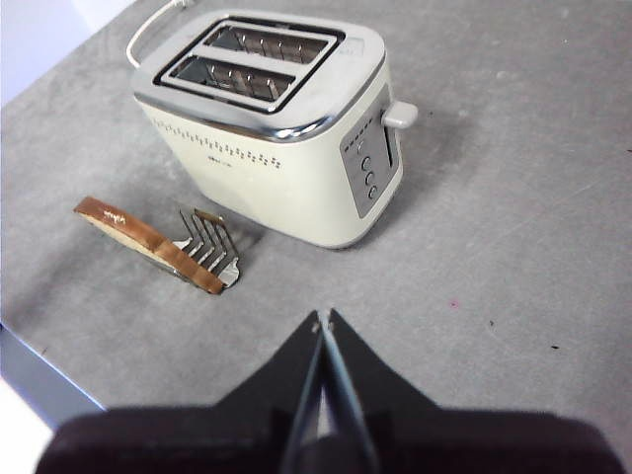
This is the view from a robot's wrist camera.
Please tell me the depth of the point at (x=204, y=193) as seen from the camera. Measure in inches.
21.5 inches
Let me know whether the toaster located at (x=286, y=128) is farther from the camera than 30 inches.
No
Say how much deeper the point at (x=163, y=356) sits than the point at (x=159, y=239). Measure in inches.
3.1 inches
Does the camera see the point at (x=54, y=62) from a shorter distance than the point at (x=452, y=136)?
No
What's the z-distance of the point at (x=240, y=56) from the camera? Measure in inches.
16.5 inches
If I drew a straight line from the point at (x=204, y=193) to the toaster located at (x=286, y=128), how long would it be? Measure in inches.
9.1 inches
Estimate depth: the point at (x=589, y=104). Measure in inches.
20.7 inches
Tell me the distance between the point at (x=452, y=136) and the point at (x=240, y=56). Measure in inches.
10.7 inches
